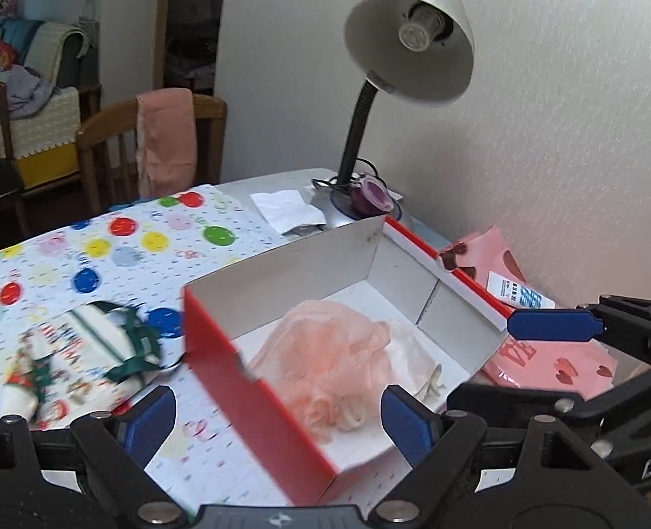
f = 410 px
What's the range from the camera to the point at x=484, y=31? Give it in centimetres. 55.2
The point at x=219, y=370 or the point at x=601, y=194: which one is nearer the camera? point at x=219, y=370
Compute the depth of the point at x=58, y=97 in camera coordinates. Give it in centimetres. 135.7
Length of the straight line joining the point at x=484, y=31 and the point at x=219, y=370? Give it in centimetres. 63.4
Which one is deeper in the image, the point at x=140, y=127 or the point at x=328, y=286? point at x=140, y=127
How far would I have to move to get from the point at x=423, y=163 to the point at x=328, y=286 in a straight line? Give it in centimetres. 37.0
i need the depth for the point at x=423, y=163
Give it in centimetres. 73.4
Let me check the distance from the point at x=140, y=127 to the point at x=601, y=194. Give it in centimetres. 100.7
